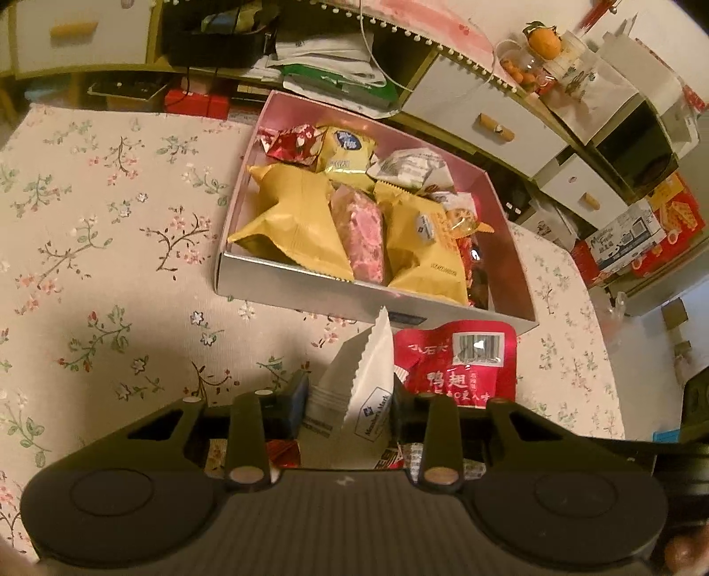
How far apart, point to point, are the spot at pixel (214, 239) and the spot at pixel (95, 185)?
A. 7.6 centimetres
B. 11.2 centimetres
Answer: B.
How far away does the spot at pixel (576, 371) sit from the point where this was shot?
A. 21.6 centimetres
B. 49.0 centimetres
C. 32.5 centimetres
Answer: C.
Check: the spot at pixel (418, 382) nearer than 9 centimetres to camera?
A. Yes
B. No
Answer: B.
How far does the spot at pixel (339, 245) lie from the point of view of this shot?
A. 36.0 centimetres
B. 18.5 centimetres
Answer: B.
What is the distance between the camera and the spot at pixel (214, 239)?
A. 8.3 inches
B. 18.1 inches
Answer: A.
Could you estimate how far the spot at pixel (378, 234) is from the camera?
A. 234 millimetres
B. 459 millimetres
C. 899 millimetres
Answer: A.
